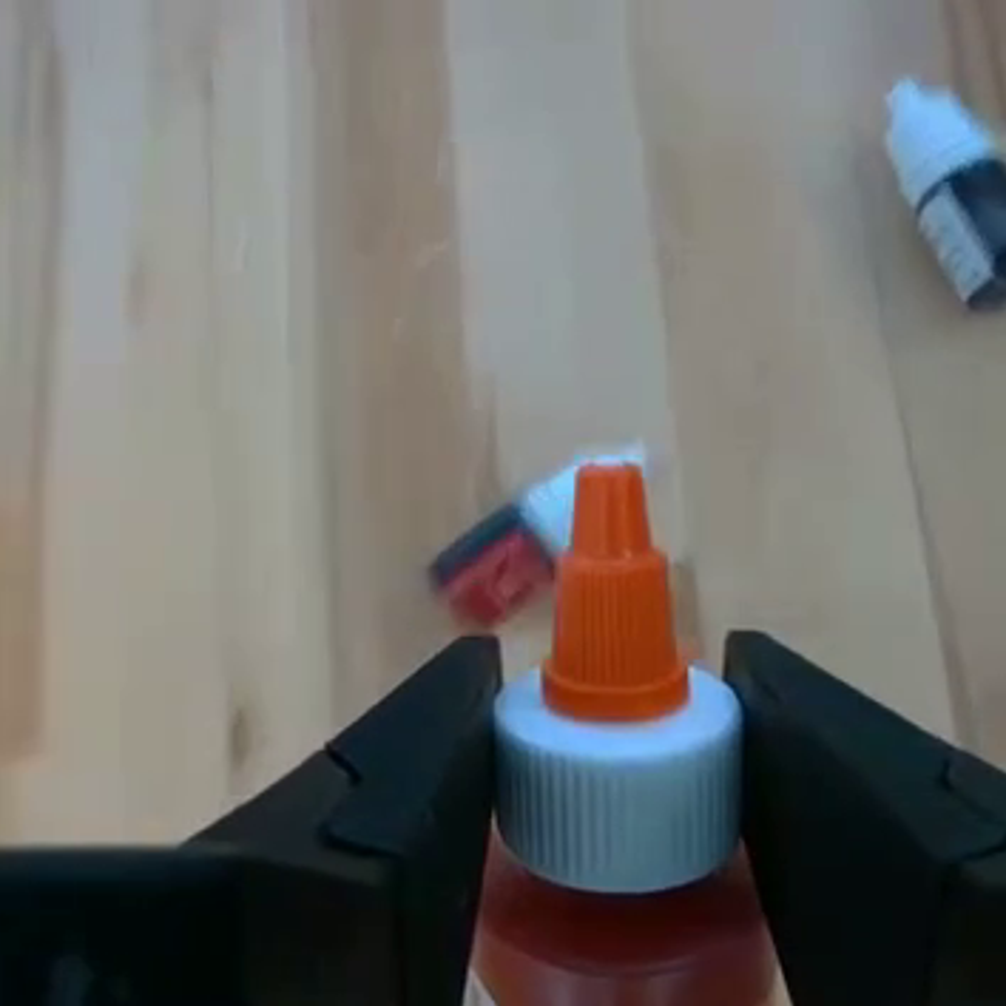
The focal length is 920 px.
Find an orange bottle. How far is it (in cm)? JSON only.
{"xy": [620, 913], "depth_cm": 8.8}
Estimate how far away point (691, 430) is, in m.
0.190
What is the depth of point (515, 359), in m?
0.203
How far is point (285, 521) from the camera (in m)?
0.209
